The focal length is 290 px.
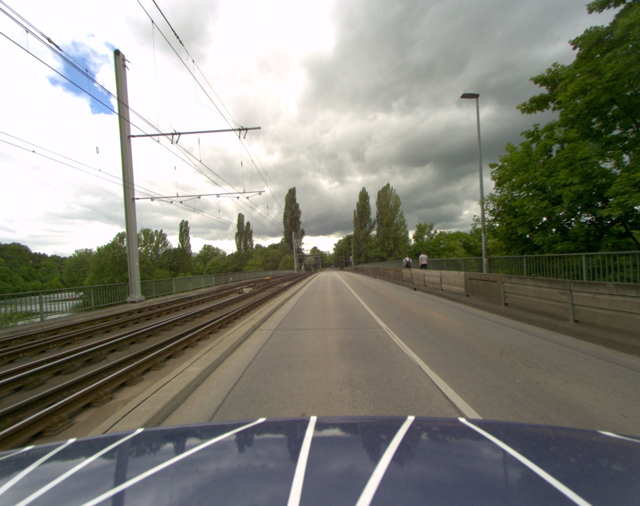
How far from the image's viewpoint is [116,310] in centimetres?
1203

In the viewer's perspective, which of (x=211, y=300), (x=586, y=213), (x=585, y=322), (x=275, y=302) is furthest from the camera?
(x=211, y=300)

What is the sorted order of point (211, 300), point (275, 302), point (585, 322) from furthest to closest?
point (211, 300) > point (275, 302) > point (585, 322)

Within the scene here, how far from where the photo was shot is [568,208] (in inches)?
366

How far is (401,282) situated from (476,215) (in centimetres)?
603

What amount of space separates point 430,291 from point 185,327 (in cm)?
957

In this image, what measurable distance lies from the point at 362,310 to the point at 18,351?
901 centimetres

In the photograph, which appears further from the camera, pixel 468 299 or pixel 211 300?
pixel 211 300

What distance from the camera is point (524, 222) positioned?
11032 mm

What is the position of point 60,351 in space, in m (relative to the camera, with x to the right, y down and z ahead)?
(-5.84, 2.23, 6.24)

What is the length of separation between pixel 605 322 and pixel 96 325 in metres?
12.8

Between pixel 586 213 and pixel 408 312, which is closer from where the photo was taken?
pixel 408 312

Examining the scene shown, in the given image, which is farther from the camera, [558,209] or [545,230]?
[545,230]

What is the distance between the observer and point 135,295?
13.4 meters

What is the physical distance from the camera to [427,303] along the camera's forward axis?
398 inches

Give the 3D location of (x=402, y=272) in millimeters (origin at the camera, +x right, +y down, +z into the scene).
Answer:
(5136, 1273, 18020)

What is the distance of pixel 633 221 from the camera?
887 centimetres

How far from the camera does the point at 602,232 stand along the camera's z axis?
1035 cm

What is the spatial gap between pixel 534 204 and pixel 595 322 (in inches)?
266

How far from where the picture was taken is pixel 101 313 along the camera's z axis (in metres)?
11.2

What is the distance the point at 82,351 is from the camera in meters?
6.36

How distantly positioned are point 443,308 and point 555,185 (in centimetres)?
563

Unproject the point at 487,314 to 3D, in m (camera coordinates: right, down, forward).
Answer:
(4.45, 1.66, 7.67)
